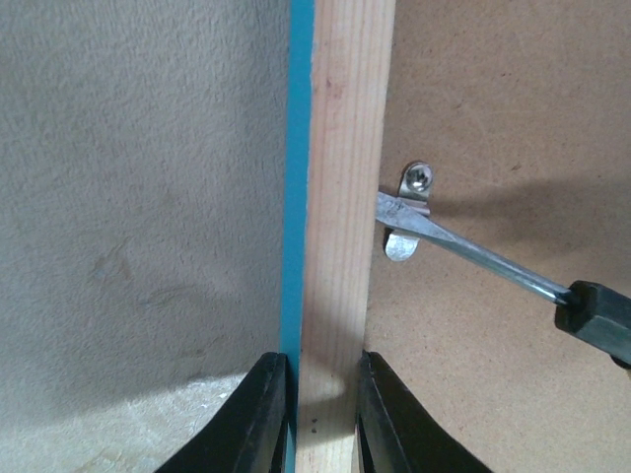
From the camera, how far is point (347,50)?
~66 millimetres.
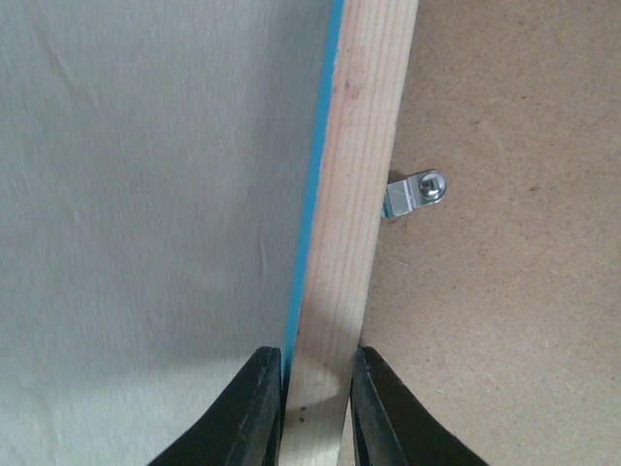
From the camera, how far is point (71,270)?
~93 millimetres.
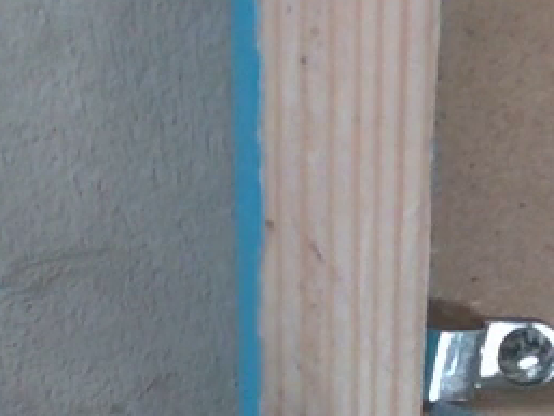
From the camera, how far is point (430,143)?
~69 millimetres.
